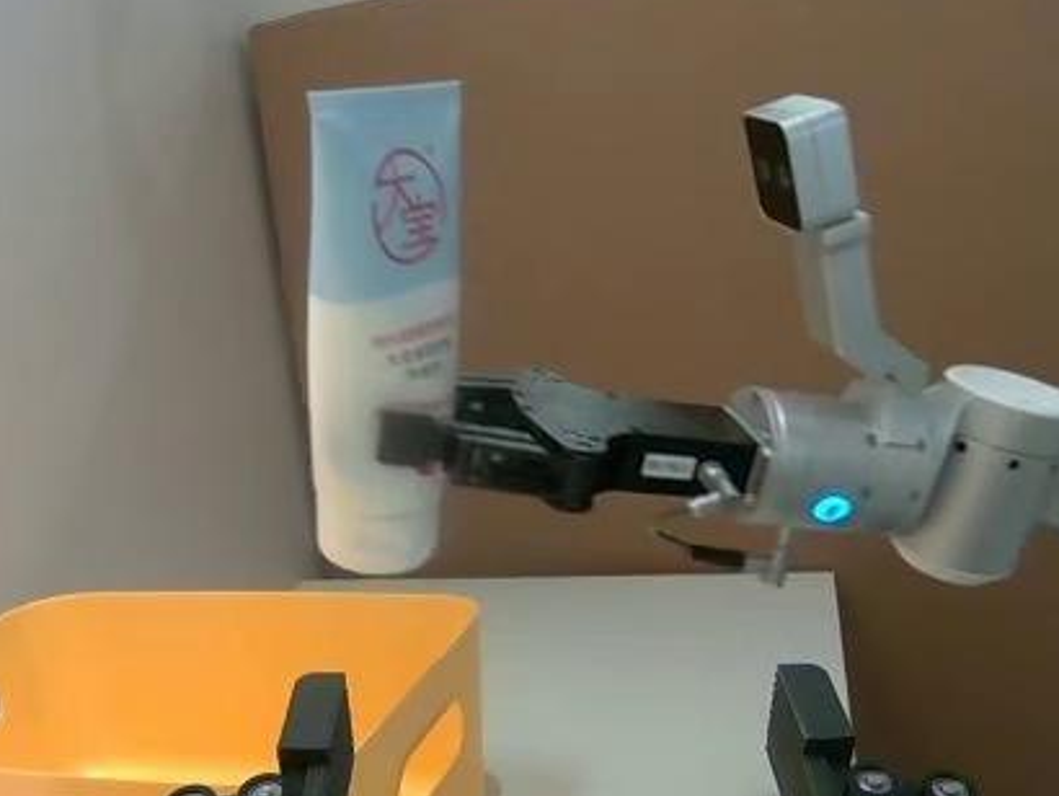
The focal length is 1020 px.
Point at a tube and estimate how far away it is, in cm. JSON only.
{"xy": [383, 285], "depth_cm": 33.9}
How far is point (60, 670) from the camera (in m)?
0.619
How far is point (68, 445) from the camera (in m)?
0.681
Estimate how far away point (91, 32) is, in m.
0.702
